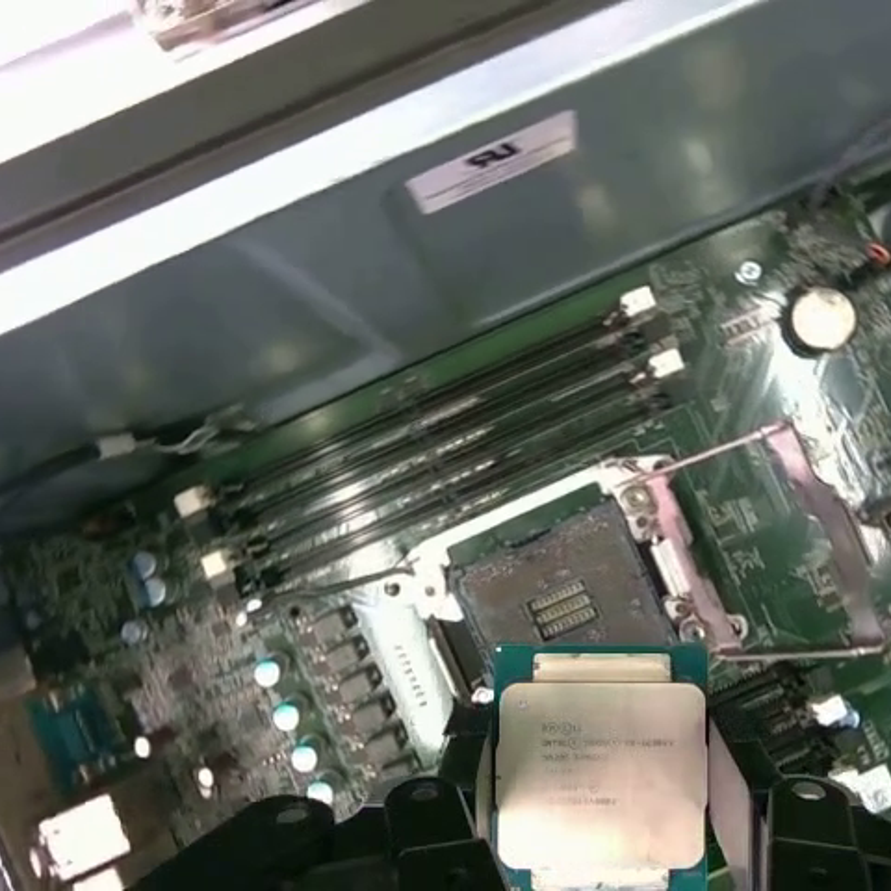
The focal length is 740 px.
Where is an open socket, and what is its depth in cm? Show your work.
Position in the image: (561, 598)
Endpoints: (468, 631), (645, 558)
Apparent size = √((645 − 468)² + (631 − 558)²) = 191 px
True size ≈ 6.0 cm
Distance = focal length × true size / apparent size = 740 × 6.0 / 191 = 23.2 cm
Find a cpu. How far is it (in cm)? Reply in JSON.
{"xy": [598, 765], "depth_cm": 15.0}
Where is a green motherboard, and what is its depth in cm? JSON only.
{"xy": [839, 427], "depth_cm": 23.8}
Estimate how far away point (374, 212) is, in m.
0.125
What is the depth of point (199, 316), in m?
0.135
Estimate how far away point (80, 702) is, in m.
0.234
